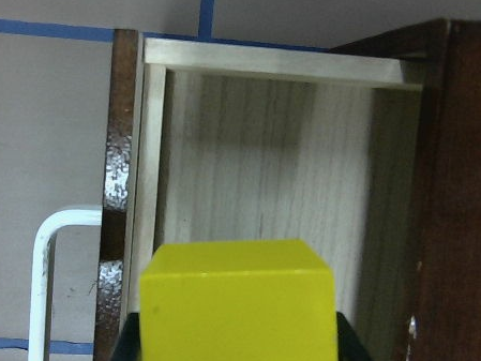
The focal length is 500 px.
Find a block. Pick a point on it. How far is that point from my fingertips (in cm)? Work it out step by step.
Where the fingertips would meet: at (233, 338), depth: about 16.0 cm
Block: at (238, 319), depth: about 12.5 cm
Ahead = object depth - fingertip depth = 12.5 - 16.0 = -3.5 cm
Right of the fingertips: about -0.1 cm
Down from the fingertips: about -1.7 cm
Distance = sqrt(ahead^2 + right^2 + down^2) = sqrt((-3.5)^2 + (-0.1)^2 + (-1.7)^2) = 3.9 cm
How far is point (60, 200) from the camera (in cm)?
37.5
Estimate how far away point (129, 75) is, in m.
0.18
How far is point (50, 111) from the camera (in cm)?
36.7
